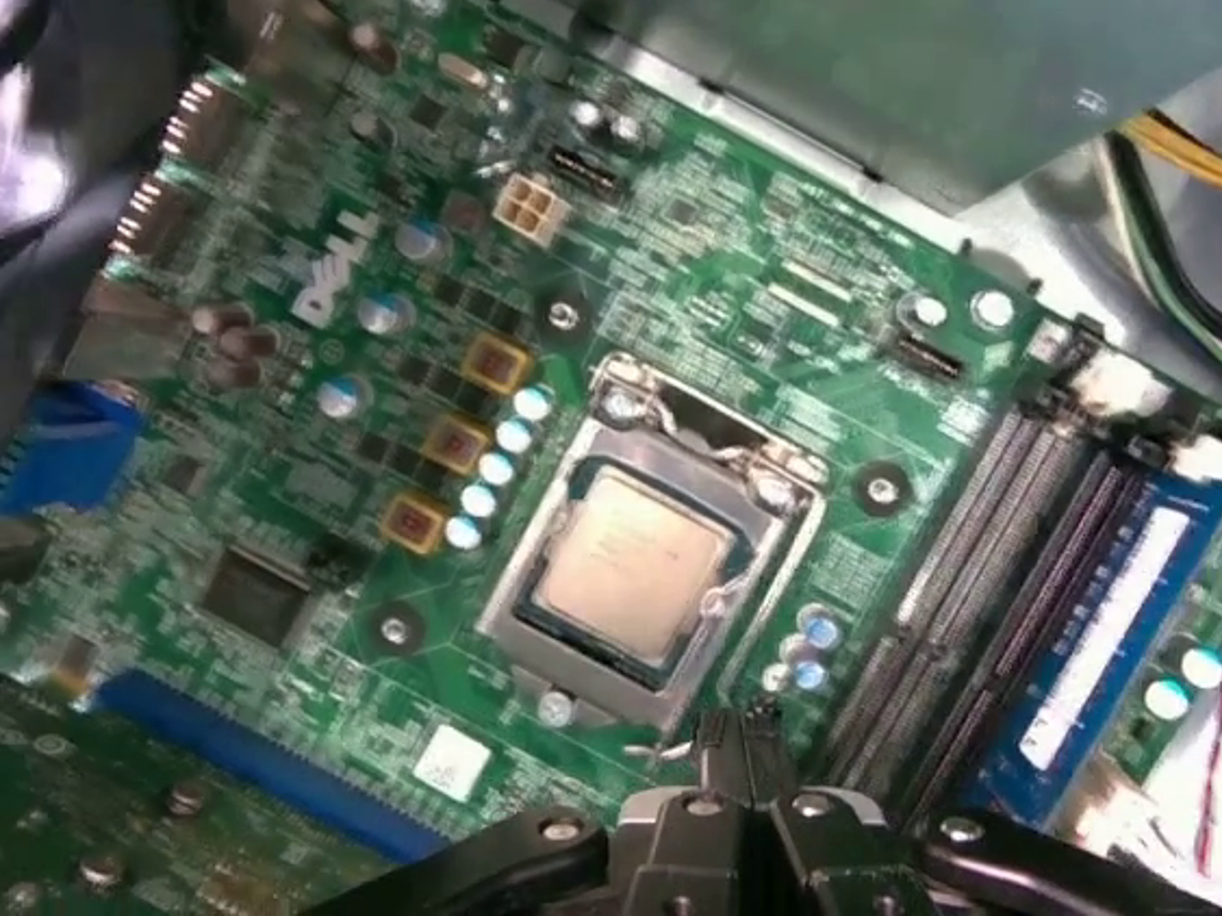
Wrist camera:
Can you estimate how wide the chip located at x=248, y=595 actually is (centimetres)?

2.0

